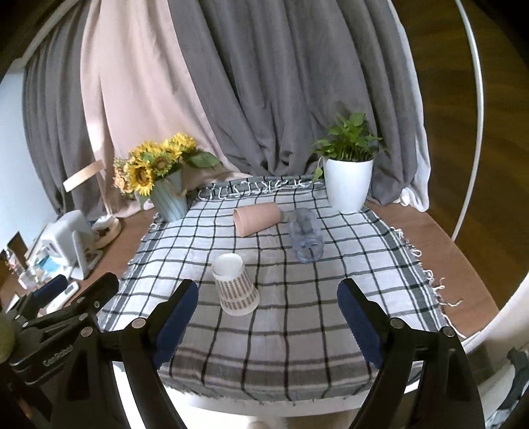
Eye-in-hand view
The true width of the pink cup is 67 millimeters.
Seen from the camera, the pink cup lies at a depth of 488 millimeters.
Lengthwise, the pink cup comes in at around 126 millimeters.
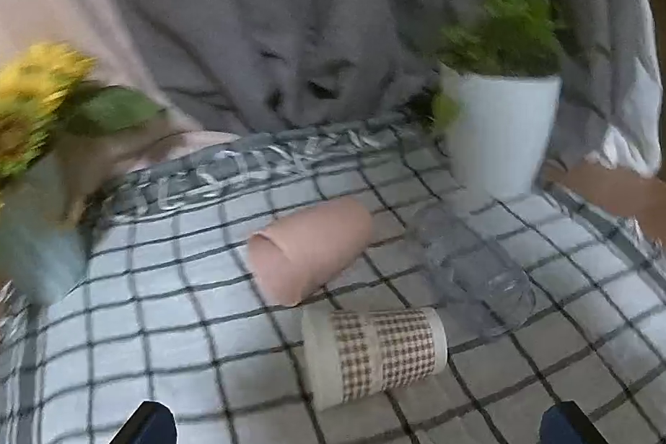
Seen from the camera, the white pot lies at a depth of 445 millimeters.
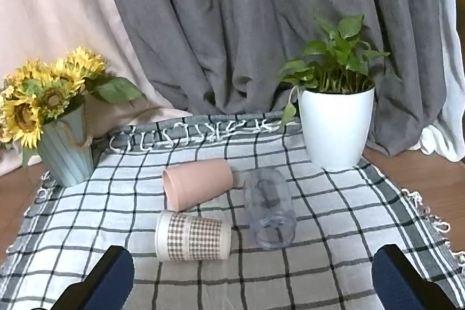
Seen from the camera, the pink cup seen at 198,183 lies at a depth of 521 millimeters.
